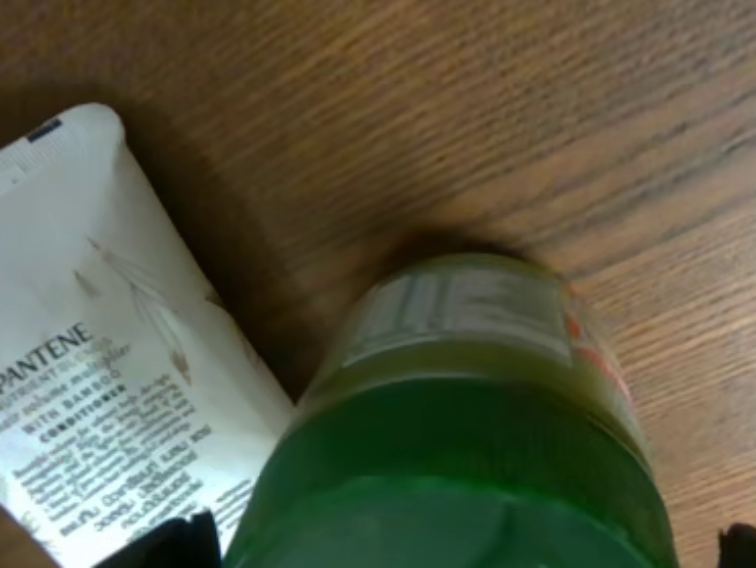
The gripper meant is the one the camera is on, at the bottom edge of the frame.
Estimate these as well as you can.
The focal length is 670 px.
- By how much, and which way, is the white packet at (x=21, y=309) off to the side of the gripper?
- Roughly 89 millimetres to the left.
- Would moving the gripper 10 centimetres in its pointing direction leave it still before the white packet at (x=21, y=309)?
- no
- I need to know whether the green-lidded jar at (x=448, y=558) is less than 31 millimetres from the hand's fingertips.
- yes
